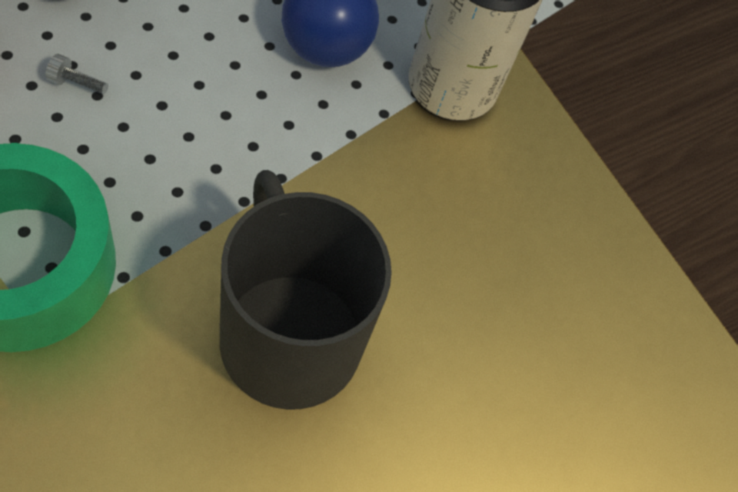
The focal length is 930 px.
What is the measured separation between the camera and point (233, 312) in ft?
1.51

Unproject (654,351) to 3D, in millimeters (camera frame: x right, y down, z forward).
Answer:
(183, 68, 595)

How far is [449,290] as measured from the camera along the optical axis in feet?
1.95

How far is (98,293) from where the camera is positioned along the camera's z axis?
1.762ft

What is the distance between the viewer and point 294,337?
0.56 meters

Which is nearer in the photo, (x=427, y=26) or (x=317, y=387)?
(x=317, y=387)

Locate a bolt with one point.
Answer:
[64,72]

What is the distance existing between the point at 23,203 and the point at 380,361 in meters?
0.24

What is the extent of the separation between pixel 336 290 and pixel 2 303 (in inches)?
7.51

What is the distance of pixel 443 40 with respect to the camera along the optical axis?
1.931 ft

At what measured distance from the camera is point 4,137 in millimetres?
594

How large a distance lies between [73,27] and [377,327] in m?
0.30

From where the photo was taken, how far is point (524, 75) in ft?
2.24

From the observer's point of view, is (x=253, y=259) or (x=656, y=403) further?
(x=656, y=403)

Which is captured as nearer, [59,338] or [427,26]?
[59,338]

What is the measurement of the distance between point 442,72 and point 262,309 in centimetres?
19.6

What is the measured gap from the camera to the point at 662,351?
1.956ft

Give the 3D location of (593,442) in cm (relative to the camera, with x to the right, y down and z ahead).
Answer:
(13.6, 11.9, 56.1)
